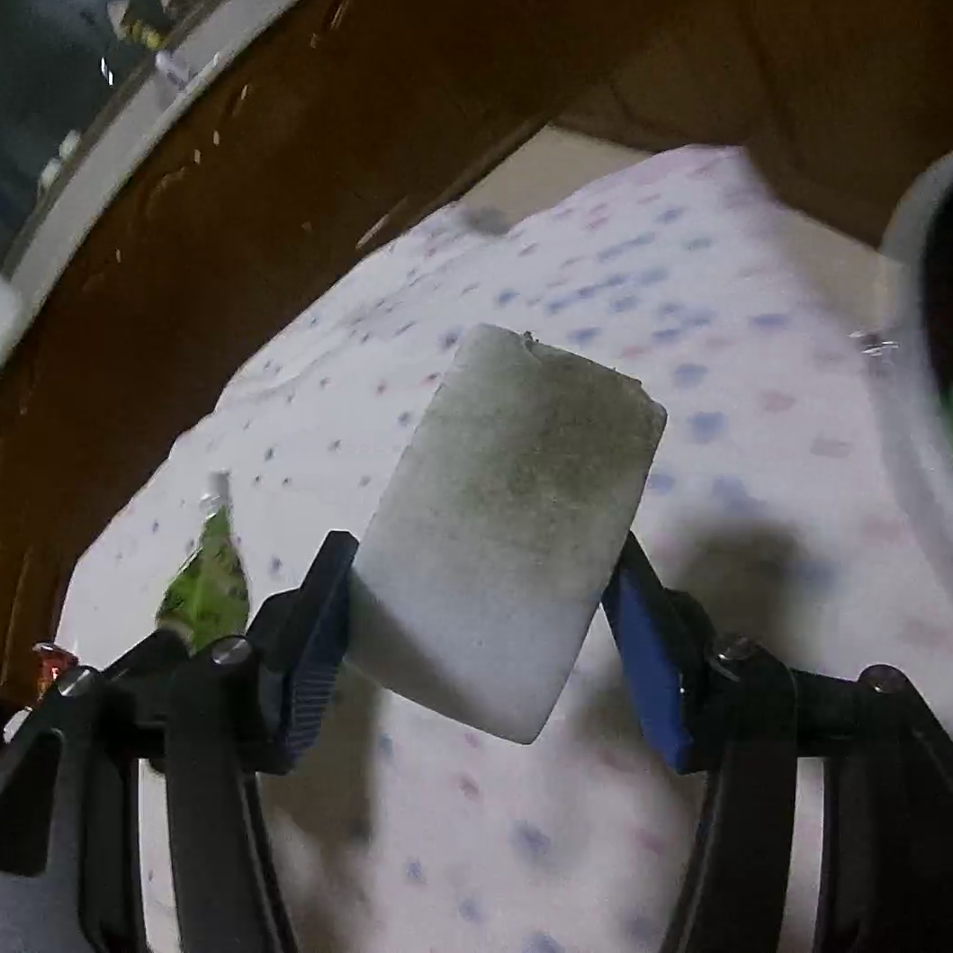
the white sponge block seen at <497, 532> measured width (cm): 4.7
the white sponge block seen at <497, 532> z-depth (cm): 10.4
